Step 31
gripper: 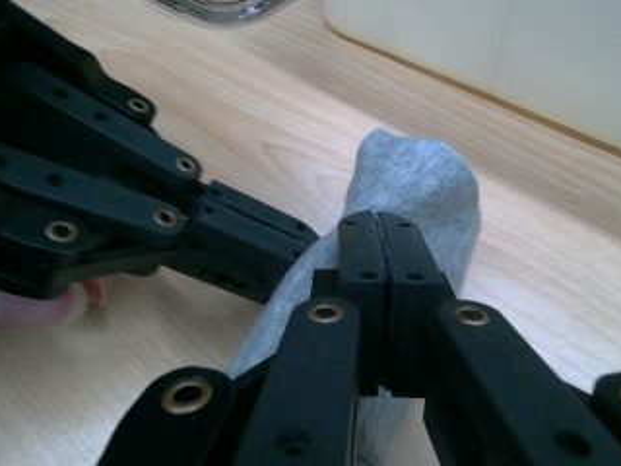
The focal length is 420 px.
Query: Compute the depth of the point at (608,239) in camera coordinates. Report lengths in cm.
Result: 14.4cm
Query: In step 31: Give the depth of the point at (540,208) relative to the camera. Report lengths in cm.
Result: 15.5cm
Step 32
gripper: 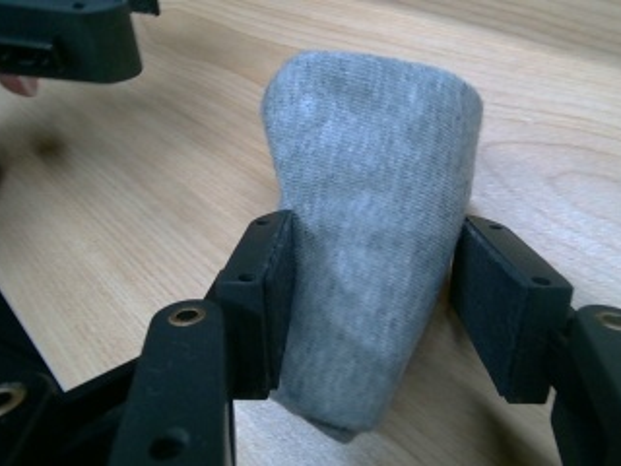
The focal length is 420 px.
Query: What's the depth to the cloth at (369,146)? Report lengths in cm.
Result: 8.1cm
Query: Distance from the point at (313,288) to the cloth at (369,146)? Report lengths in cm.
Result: 3.1cm
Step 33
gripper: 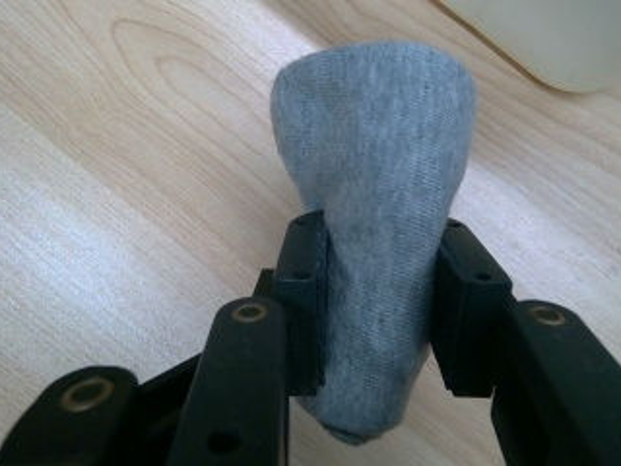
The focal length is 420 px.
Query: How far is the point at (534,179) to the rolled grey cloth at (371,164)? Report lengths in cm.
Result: 10.0cm
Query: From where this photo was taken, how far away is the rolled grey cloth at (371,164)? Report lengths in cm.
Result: 7.9cm
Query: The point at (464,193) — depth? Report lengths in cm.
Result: 14.9cm
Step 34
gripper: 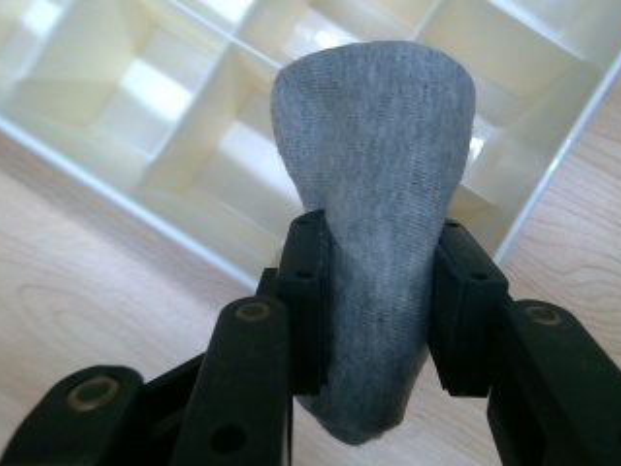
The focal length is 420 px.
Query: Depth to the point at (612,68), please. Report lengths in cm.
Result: 11.9cm
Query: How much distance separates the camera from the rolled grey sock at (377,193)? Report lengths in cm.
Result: 8.2cm
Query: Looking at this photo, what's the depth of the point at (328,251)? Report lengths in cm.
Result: 8.8cm
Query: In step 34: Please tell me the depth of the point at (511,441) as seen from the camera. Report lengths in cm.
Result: 6.4cm
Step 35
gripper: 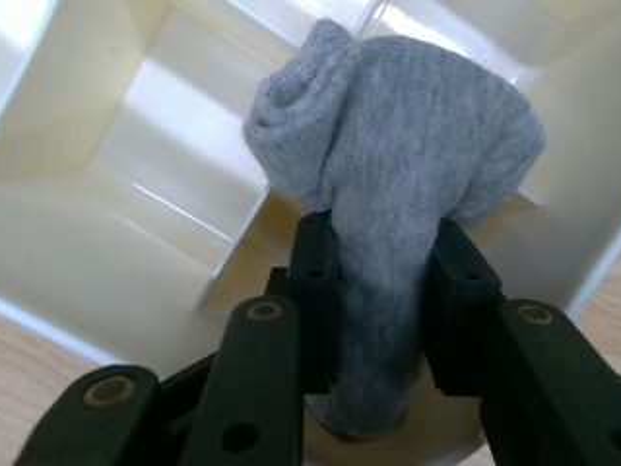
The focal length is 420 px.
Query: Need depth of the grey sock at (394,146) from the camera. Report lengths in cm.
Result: 7.9cm
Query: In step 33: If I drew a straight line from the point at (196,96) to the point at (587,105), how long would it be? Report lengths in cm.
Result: 14.6cm
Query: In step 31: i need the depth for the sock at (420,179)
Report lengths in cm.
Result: 9.1cm
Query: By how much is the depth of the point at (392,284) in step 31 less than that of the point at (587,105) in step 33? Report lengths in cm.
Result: 8.3cm
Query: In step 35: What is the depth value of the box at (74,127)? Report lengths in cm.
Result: 12.4cm
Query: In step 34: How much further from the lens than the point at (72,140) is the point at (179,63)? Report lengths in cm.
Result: 3.5cm
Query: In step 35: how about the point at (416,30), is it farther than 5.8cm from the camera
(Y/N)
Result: Y
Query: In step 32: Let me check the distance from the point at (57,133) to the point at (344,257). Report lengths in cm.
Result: 18.9cm
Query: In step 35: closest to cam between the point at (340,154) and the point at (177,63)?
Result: The point at (340,154)
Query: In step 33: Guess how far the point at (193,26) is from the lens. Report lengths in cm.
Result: 15.6cm
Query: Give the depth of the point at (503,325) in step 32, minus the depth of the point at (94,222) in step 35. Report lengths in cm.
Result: -4.6cm
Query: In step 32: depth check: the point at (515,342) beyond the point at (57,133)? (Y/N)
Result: N
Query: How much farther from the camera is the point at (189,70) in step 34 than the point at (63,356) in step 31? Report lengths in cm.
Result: 6.6cm
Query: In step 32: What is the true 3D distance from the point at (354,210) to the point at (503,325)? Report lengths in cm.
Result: 3.4cm
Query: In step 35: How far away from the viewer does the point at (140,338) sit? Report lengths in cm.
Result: 8.5cm
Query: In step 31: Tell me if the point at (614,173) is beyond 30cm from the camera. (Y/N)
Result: N
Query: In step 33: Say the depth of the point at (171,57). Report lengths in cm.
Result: 15.5cm
